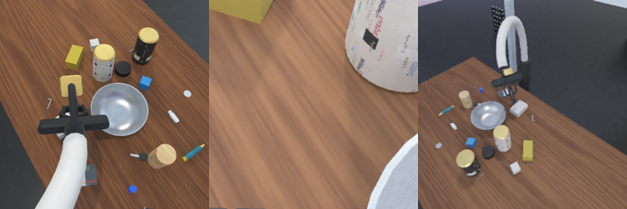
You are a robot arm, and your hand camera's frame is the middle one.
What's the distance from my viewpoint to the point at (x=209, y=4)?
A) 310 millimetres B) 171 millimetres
A
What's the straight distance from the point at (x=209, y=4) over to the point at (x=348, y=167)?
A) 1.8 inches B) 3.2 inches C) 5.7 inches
C
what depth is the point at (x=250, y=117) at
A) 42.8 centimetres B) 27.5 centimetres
B
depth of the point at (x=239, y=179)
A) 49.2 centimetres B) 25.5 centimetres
B
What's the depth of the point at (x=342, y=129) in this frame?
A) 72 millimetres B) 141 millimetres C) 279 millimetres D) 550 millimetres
C
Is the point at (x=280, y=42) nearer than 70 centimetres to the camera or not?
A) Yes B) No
A
